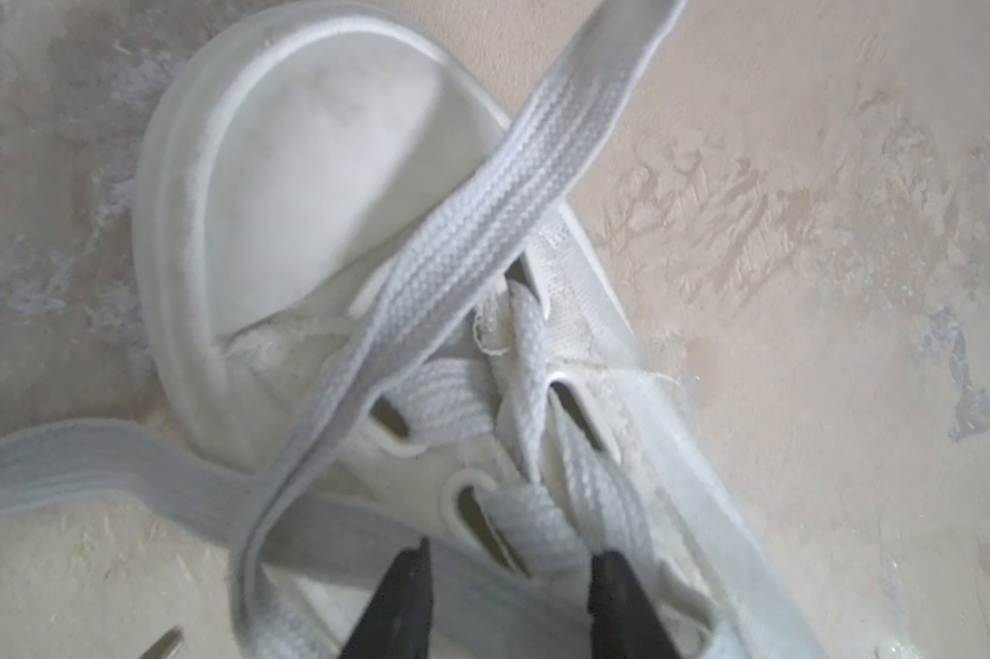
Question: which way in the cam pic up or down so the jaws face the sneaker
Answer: up

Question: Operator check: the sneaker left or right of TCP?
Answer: left

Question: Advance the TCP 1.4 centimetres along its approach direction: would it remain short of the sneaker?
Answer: Yep

